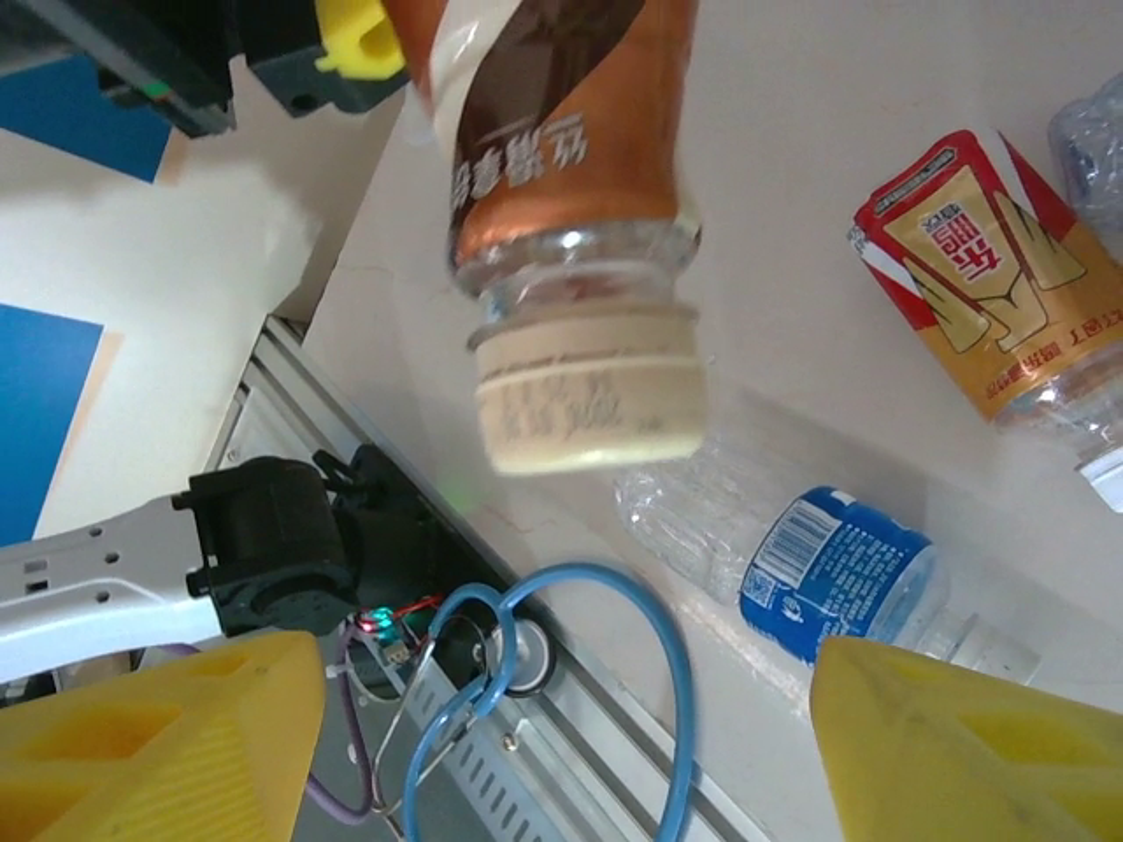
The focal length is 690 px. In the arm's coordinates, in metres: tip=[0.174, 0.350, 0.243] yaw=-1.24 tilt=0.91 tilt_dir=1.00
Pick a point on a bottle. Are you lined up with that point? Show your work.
Bottle: pixel (551, 100)
Where the gripper would land if lowered straight down: (890, 607)
Offset right in the image: about 0.012 m (as if seen from straight overhead; perspective puts the point's pixel left of the landing spot)
Offset up in the image: about 0.071 m
Image right, in the arm's axes = (cos(yaw), sin(yaw)) = (cos(-1.24), sin(-1.24)) = (0.325, -0.946)
Image up, in the arm's axes = (-sin(yaw), cos(yaw)) = (0.946, 0.325)
Move = offset right * image right + offset up * image up = 0.012 * (0.325, -0.946) + 0.071 * (0.946, 0.325) = (0.071, 0.012) m
New position = tip + move = (0.174, 0.350) + (0.071, 0.012) = (0.245, 0.362) m
Distance to move = sqrt(0.071^2 + 0.012^2) = 0.072 m
Lined up (within 0.02 m)? 0.072 >= 0.02, so no
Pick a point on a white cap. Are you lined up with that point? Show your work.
White cap: pixel (593, 385)
Where the gripper would land if lowered straight down: (890, 607)
Offset right in the image: about 0.011 m (as if seen from straight overhead; perspective puts the point's pixel left of the landing spot)
Offset up in the image: about 0.036 m
Image right, in the arm's axes = (cos(yaw), sin(yaw)) = (cos(-1.24), sin(-1.24)) = (0.325, -0.946)
Image up, in the arm's axes = (-sin(yaw), cos(yaw)) = (0.946, 0.325)
Move = offset right * image right + offset up * image up = 0.011 * (0.325, -0.946) + 0.036 * (0.946, 0.325) = (0.038, 0.001) m
New position = tip + move = (0.174, 0.350) + (0.038, 0.001) = (0.212, 0.351) m
Distance to move = sqrt(0.038^2 + 0.001^2) = 0.038 m
Lined up (within 0.02 m)? 0.038 >= 0.02, so no
